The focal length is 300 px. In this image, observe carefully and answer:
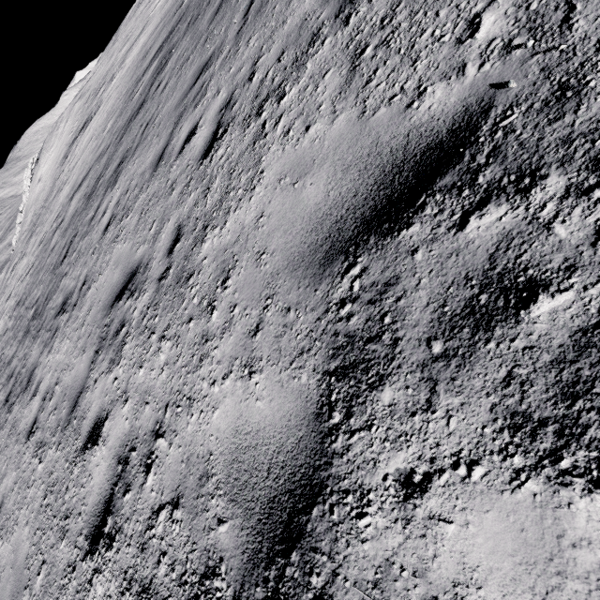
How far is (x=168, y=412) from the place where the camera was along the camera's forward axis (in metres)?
2.43

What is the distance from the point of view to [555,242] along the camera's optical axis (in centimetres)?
105

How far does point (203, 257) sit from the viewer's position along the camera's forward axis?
288 centimetres

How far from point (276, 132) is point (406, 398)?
2.50 metres

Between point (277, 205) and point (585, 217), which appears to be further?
point (277, 205)

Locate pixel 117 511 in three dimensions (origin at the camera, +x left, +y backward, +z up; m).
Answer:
(1.51, -2.49, -1.75)

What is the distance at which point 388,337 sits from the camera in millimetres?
1353

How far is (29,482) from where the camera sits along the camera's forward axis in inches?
177

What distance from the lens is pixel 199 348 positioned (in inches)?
95.0

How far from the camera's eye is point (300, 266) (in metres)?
1.90

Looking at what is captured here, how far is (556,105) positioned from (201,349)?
2.46 metres

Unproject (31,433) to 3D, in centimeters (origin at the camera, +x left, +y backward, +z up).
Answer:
(473, -529, -235)

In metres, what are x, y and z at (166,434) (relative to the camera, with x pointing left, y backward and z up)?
(1.05, -2.35, -1.05)

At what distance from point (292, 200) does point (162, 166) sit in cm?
393

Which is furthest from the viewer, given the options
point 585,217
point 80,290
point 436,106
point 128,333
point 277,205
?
point 80,290

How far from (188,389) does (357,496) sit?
1.56 m

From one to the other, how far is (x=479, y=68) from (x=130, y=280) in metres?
4.34

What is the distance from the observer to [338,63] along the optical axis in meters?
2.36

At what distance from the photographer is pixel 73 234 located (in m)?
9.41

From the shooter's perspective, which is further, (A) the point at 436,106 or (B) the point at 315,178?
(B) the point at 315,178

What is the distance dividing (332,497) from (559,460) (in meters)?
0.84

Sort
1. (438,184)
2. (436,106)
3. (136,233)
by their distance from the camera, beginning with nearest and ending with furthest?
(438,184)
(436,106)
(136,233)
